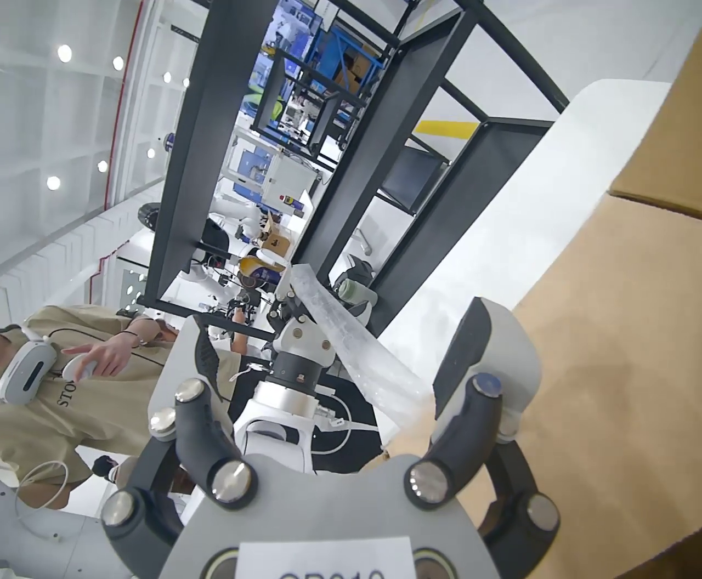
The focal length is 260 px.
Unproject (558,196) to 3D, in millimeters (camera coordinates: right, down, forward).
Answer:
(266, -119, 323)

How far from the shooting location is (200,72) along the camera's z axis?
0.390 meters

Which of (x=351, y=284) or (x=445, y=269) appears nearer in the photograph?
(x=445, y=269)

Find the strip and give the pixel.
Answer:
(357, 351)

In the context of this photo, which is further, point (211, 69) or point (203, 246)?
point (203, 246)

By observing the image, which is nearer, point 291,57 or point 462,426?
point 462,426

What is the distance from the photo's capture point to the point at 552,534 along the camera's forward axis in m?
0.062

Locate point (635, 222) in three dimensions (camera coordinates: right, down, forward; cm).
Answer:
(14.0, -3.3, 12.0)

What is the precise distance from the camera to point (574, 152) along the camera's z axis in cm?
31.9

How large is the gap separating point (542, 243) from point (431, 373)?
23.7cm

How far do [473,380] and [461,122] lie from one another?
1798 mm

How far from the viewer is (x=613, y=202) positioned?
12.9 cm

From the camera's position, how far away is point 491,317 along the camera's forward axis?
8.8 centimetres

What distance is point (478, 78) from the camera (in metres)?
1.516

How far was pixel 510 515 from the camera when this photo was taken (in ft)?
0.220

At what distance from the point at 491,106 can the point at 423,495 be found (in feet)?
5.867

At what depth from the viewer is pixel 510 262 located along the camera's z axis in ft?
1.159

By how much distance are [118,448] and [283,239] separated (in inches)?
49.74
